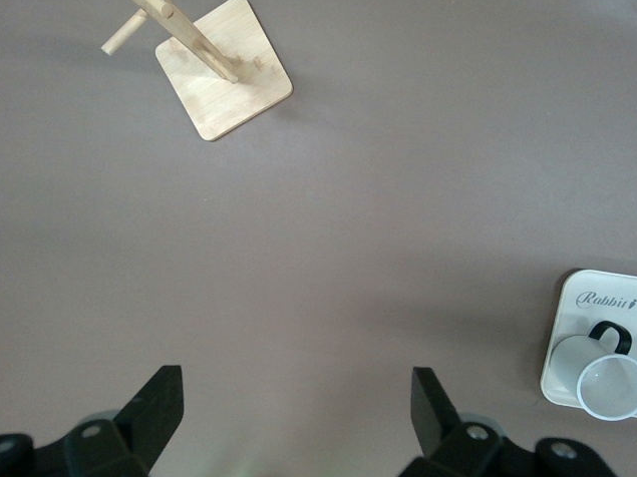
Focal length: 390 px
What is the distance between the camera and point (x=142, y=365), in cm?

Looks like 66.2 cm.

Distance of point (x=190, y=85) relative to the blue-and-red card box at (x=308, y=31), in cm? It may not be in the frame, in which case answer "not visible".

not visible

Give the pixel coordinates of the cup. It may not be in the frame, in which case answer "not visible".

(x=604, y=382)

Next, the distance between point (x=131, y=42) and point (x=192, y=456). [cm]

About 69.3 cm, straight-line.

